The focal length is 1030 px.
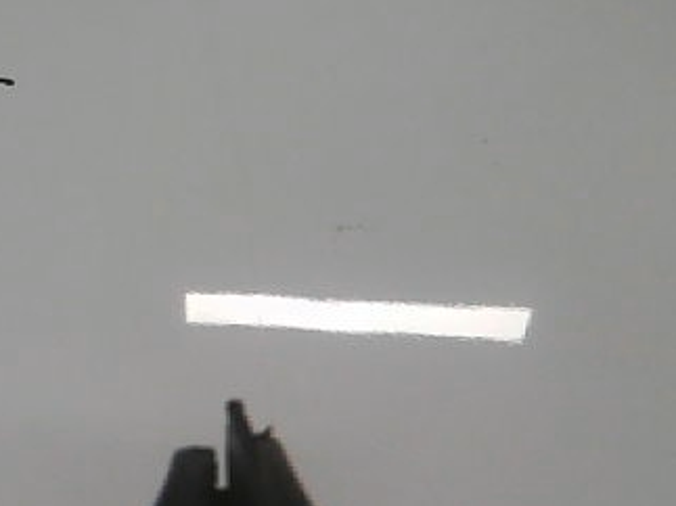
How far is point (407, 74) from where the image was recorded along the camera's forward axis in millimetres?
346

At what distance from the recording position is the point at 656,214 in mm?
346

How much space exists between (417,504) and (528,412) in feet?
0.15

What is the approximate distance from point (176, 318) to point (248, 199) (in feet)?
0.15

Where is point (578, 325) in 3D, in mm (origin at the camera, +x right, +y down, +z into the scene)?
(75, 23, 339)

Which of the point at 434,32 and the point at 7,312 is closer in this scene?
the point at 7,312

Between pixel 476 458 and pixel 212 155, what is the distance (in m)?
0.13

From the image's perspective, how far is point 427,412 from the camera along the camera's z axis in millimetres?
333

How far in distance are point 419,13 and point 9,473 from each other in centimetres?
20.2

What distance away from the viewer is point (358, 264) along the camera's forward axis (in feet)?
1.10

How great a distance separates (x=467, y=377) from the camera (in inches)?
13.18

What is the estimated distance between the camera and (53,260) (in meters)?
0.33

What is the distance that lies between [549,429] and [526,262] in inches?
2.08

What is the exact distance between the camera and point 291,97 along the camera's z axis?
1.122 feet

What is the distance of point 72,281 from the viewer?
0.33 m

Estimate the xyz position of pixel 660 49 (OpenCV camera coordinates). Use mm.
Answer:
(104, -67, 353)

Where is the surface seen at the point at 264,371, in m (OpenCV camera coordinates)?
(-0.023, 0.038, 0.331)

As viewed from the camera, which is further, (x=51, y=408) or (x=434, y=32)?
(x=434, y=32)

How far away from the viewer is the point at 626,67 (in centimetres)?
35.2

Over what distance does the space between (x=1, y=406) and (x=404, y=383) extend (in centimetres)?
13.0
